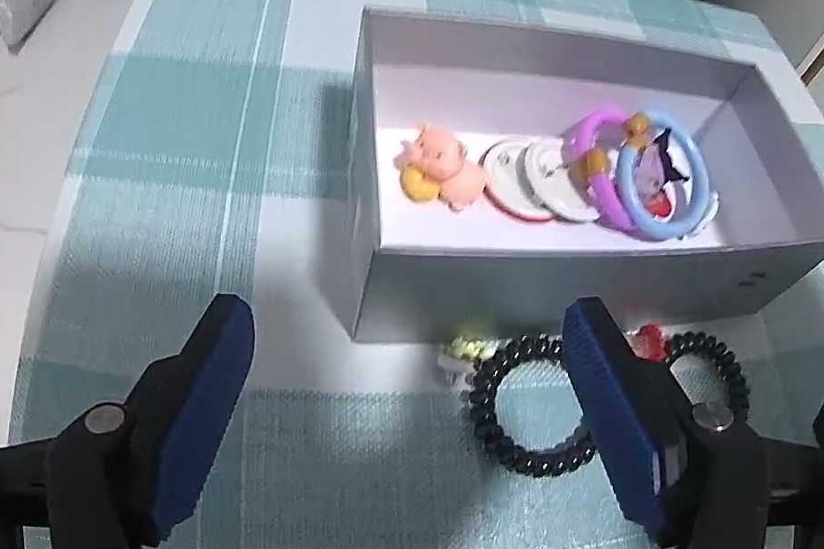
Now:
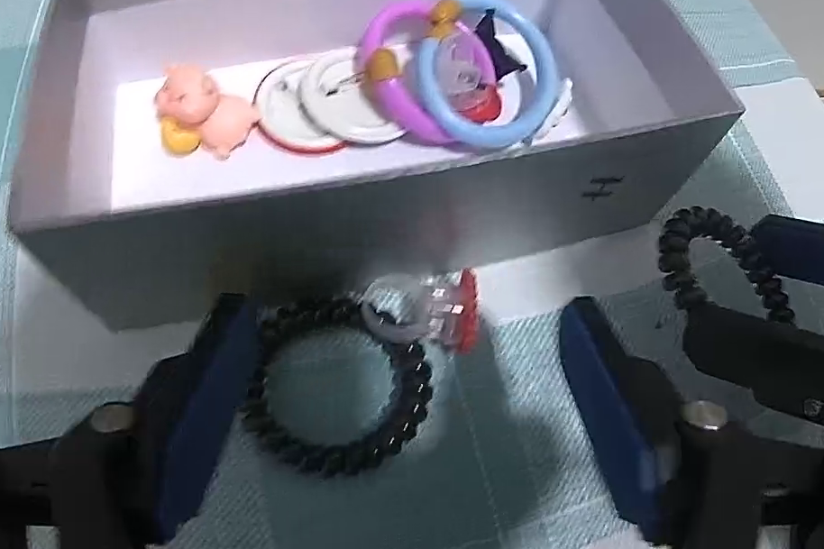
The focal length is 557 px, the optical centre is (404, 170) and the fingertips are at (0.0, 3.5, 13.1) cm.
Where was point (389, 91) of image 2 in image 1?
[599, 183]
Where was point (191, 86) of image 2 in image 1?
[449, 149]
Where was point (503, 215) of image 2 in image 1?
[660, 293]
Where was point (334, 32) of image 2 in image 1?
[543, 123]
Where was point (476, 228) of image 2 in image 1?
[640, 300]
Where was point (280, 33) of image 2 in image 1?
[500, 114]
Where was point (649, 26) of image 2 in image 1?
[784, 161]
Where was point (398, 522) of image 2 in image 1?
[582, 517]
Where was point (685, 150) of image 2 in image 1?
[799, 263]
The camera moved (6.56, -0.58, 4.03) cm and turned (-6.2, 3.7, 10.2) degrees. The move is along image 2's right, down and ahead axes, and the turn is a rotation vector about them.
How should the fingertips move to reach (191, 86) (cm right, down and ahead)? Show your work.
In image 1: (449, 149)
Lens distortion: small
Without the rotation = (449, 149) rotated by (6.2, -3.7, -10.2) degrees = (404, 84)
Parallax in x = 404 - 191 = 213 px
Pixels from centre = 404 - 404 = 0 px
Depth = (focal length * move right - pixels from centre * move ahead) / parallax = (557 * 6.56 - 0 * 4.03) / 213 = (3653.92 - 0) / 213 = 3653.92 / 213 = 17.2 cm
Right of the camera ~ -7.0 cm
Down from the camera ~ -2.7 cm
Offset = (right, down, depth) - fingertips = (-7.0, -2.7, 17.2) - (0.0, 3.5, 13.1) = (-7.0, -6.2, 4.1) cm
Is that point where the fingertips would close? no
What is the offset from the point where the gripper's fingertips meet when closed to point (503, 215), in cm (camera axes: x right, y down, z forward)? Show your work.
In image 1: (660, 293)
Lens distortion: too large to triangulate
Depth ~ 13.7 cm
Right of the camera = (x - centre x) * depth / focal length = (503 - 404) * 13.7 / 557 = 2.4 cm
Down from the camera = (y - centre y) * depth / focal length = (215 - 170) * 13.7 / 557 = 1.1 cm
Offset = (right, down, depth) - fingertips = (2.4, 1.1, 13.7) - (0.0, 3.5, 13.1) = (2.4, -2.4, 0.6) cm
Is that point where the fingertips would close? no
